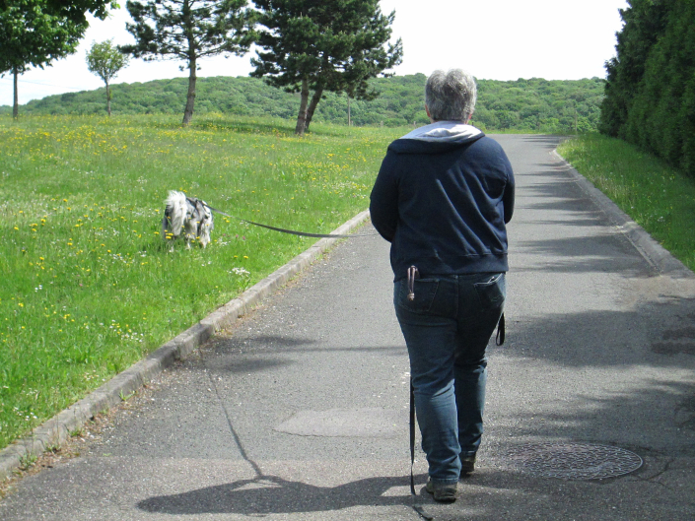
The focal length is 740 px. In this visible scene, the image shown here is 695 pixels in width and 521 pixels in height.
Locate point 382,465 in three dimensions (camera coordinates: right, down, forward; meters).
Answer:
(0.19, 1.11, 4.02)

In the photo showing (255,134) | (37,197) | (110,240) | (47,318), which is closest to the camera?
(47,318)

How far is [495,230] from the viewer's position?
3.51 metres

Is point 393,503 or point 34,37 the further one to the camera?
point 34,37

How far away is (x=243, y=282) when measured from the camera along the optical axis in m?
8.13

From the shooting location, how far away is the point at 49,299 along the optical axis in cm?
714

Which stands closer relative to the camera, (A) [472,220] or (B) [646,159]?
(A) [472,220]

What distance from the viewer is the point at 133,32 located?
1487 inches

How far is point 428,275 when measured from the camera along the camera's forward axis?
341 centimetres

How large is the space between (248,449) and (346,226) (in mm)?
8296

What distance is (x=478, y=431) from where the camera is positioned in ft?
12.4

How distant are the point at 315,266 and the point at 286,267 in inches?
32.1

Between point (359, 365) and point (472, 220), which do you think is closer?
point (472, 220)

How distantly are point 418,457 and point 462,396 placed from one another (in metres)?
0.61

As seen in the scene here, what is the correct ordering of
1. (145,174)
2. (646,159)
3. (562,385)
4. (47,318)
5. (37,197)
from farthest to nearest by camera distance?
(646,159)
(145,174)
(37,197)
(47,318)
(562,385)

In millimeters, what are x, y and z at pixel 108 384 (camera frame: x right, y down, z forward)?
(-1619, 843, 5035)

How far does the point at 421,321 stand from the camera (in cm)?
345

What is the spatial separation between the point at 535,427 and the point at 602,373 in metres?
1.26

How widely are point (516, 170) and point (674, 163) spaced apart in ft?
16.9

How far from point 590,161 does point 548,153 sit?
8.68 m

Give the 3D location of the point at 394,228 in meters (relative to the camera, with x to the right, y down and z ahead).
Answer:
(0.23, -0.15, 3.58)

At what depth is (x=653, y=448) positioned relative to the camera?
416 cm

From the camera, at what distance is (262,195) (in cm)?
1513
